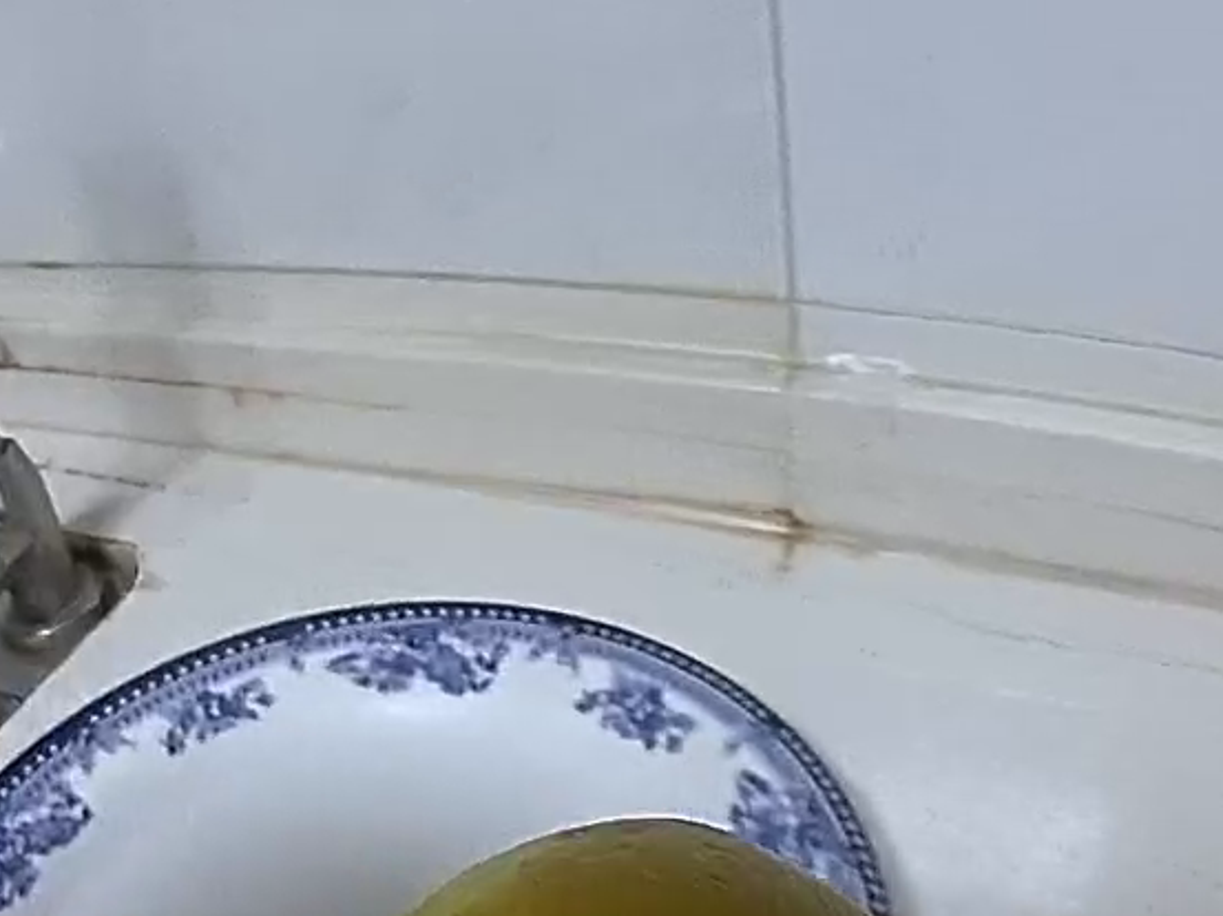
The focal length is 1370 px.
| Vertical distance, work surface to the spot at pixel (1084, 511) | 0.02 m |
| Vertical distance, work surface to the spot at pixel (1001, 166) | 0.11 m |
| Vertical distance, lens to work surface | 0.22 m |
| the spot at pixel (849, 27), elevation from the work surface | 0.14 m |
